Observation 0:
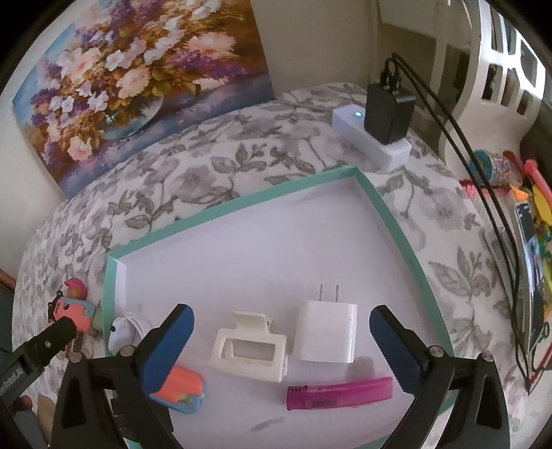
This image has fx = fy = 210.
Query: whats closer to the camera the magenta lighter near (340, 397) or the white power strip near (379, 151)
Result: the magenta lighter
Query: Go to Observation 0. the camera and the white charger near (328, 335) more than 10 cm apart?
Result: yes
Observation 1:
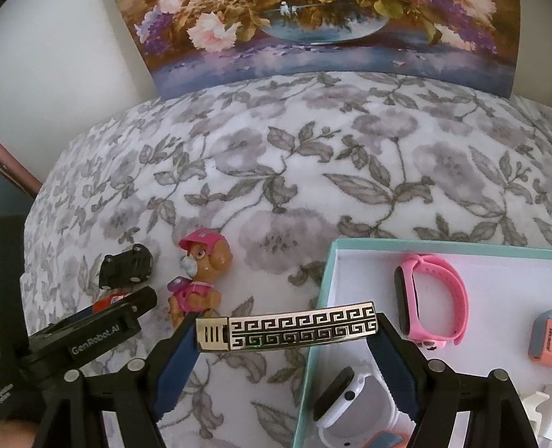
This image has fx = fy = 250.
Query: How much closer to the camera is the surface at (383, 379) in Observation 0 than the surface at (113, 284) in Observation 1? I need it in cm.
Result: 8 cm
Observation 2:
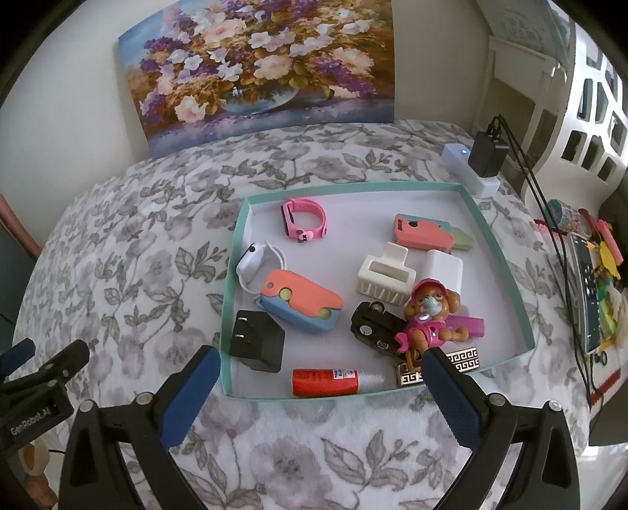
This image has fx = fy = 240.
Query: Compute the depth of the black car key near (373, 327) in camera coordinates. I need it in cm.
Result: 19 cm
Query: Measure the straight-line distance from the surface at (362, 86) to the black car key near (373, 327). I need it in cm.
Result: 46 cm
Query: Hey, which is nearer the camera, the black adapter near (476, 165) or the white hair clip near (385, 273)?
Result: the white hair clip
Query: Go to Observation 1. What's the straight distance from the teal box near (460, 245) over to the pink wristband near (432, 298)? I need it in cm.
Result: 4 cm
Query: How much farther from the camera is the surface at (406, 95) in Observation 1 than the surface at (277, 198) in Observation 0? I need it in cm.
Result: 4 cm
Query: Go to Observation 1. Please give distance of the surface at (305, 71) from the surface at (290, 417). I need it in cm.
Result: 40 cm
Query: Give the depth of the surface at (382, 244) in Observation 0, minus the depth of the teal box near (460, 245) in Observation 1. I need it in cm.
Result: 5 cm
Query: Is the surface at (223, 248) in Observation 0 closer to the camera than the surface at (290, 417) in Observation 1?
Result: no
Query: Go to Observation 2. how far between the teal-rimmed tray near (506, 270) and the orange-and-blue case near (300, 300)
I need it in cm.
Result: 23 cm
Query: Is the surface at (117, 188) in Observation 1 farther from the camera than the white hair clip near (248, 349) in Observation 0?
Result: yes
